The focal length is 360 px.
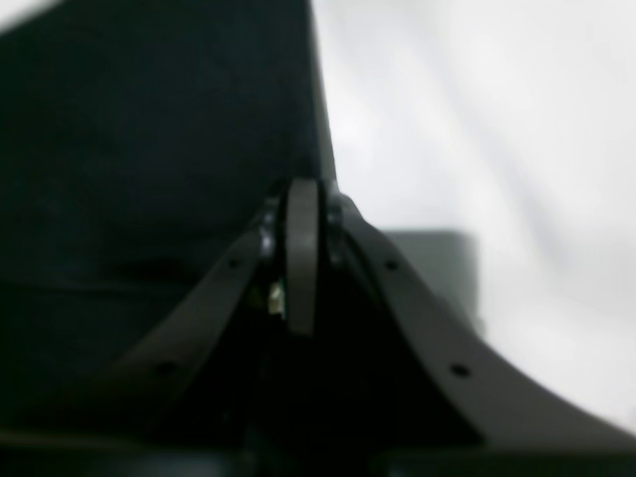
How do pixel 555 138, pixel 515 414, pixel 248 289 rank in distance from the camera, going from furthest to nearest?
pixel 555 138 > pixel 248 289 > pixel 515 414

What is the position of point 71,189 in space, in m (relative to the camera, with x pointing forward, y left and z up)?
(0.148, 0.102, 0.021)

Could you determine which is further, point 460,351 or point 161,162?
point 161,162

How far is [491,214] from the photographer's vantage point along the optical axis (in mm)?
131

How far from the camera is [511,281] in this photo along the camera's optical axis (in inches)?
5.20

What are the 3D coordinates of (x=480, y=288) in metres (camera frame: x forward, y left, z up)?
(0.134, -0.059, -0.018)

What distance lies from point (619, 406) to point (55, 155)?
236 millimetres

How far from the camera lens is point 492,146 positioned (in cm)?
13.0

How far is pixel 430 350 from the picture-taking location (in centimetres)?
6.1

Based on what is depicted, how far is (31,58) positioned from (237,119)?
0.094m

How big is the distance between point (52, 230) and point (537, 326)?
0.643ft

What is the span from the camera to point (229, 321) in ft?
0.227

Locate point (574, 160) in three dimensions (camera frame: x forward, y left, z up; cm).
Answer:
(12.6, -8.8, 2.7)

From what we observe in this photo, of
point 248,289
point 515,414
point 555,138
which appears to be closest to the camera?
point 515,414

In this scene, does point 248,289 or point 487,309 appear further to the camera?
point 487,309

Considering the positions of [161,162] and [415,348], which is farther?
[161,162]

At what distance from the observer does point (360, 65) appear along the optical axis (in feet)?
0.444

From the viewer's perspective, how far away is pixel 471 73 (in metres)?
0.129

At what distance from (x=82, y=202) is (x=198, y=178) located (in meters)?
0.053

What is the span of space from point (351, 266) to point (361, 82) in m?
0.079

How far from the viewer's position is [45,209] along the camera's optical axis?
0.494ft

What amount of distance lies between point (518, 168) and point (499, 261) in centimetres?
3.3

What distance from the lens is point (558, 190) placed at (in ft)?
0.419
